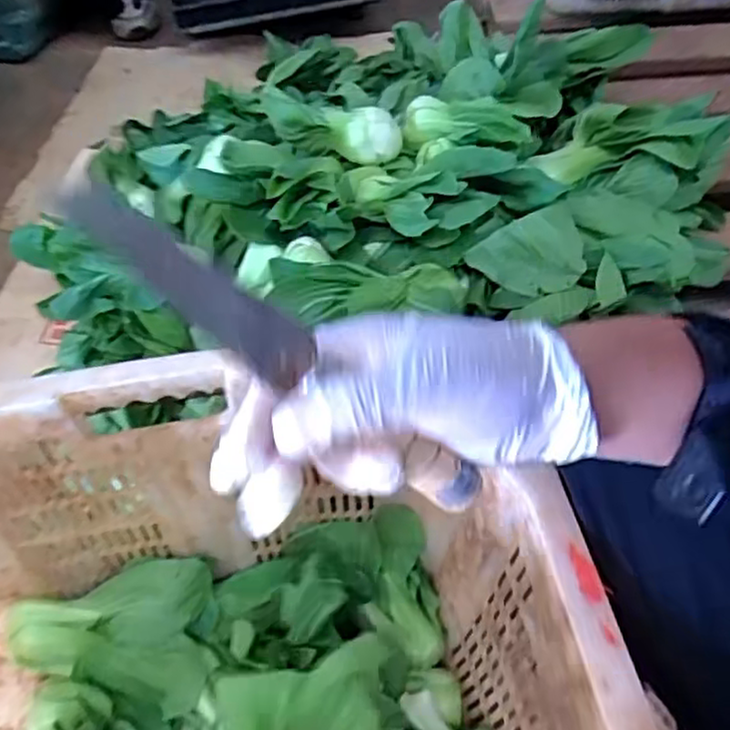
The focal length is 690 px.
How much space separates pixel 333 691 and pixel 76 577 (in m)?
0.354

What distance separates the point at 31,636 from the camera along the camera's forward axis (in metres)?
0.588

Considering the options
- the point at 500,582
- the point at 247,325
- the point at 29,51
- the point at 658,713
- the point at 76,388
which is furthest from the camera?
the point at 29,51

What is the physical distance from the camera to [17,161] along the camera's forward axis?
1038 millimetres

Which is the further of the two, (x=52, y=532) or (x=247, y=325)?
(x=52, y=532)

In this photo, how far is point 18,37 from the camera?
1178 millimetres

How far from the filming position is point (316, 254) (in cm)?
59.6

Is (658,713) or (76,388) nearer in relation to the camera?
(658,713)

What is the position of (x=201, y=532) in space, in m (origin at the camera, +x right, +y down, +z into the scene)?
(-0.146, 0.146, 0.611)

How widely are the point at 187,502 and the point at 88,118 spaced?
2.666 ft

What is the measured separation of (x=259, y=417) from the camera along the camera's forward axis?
25.7 centimetres

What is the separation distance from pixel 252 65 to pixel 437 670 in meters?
1.034

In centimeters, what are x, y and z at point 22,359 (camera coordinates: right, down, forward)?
(-42.4, -0.7, 82.1)

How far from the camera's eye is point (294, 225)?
605 mm

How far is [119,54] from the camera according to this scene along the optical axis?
3.915 ft

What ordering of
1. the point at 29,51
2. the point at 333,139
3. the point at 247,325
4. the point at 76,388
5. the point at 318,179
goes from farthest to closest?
1. the point at 29,51
2. the point at 333,139
3. the point at 318,179
4. the point at 76,388
5. the point at 247,325

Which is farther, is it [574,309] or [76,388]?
[574,309]

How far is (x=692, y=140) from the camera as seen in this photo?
0.665 metres

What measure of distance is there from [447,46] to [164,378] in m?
0.594

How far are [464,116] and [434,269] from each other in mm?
153

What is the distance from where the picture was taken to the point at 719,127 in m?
0.663

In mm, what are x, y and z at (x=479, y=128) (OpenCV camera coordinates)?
(103, -218, 631)

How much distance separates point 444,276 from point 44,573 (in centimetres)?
44.6
